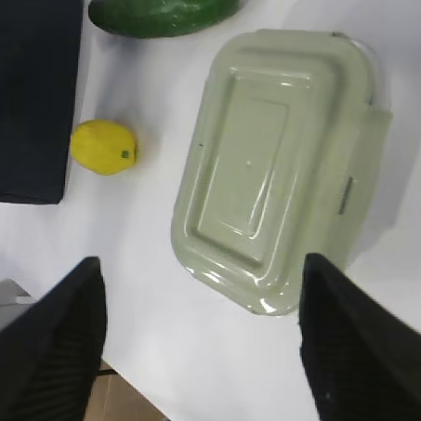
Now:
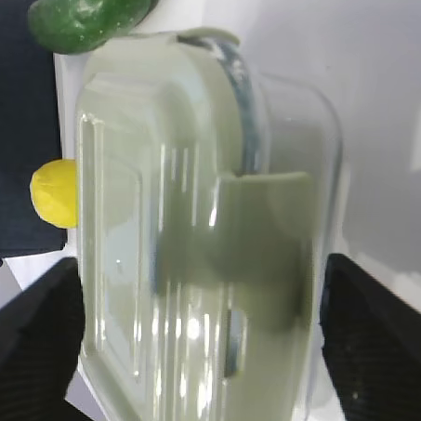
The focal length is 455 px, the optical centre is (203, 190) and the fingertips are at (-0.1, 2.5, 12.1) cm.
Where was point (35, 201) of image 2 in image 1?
[77, 147]
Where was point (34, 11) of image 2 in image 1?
out of view
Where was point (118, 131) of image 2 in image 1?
[268, 83]
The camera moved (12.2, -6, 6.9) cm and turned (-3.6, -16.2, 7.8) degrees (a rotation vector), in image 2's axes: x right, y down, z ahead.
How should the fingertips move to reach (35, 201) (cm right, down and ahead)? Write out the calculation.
Match in image 1: (77, 147)
Lens distortion: small
Corrected for the turn = (77, 147) rotated by (3.6, 16.2, -7.8) degrees = (202, 128)
Disparity in x = 202 - 35 = 167 px
Pixels from centre = 202 - 203 = -1 px
Depth = (focal length * move right - pixels from centre * move ahead) / disparity = (455 * 12.2 - (-1) * 6.9) / 167 = (5551 - (-6.9)) / 167 = 5557.9 / 167 = 33.3 cm
Right of the camera = (x - centre x) * depth / focal length = (35 - 203) * 33.3 / 455 = -12.3 cm
Down from the camera = (y - centre y) * depth / focal length = (201 - 190) * 33.3 / 455 = 0.8 cm
From the fingertips = (right, down, depth) - fingertips = (-12.3, 0.8, 33.3) - (-0.1, 2.5, 12.1) = (-12.2, -1.7, 21.2) cm
If I closed now, would that point be between the fingertips? no
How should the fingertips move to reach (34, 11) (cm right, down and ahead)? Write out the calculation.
Match in image 1: out of view, so can't triangulate
Estimated depth ~ 29.4 cm
Right of the camera ~ -10.8 cm
Down from the camera ~ -11.4 cm
From the fingertips = (right, down, depth) - fingertips = (-10.8, -11.4, 29.4) - (-0.1, 2.5, 12.1) = (-10.7, -13.9, 17.3) cm
If I closed now, would that point be between the fingertips? no
